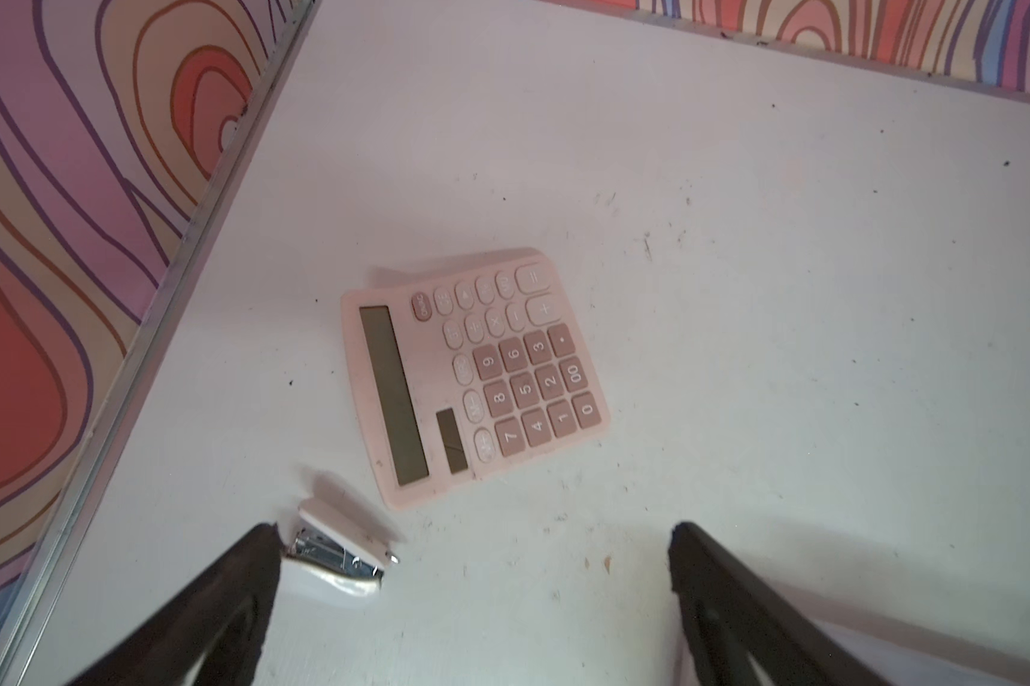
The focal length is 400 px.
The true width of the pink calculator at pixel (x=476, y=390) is 0.146 meters.
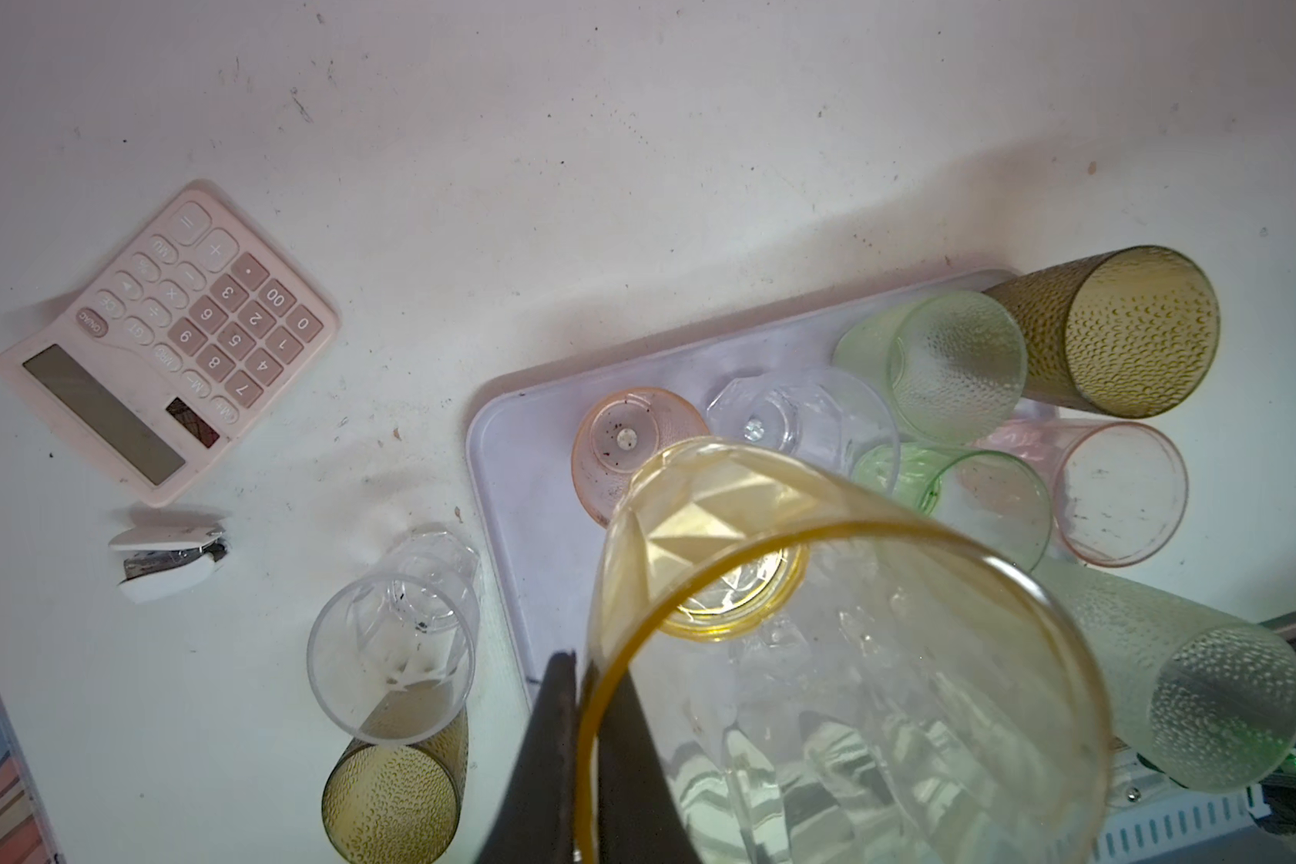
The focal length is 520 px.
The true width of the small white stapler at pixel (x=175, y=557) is 0.038 meters.
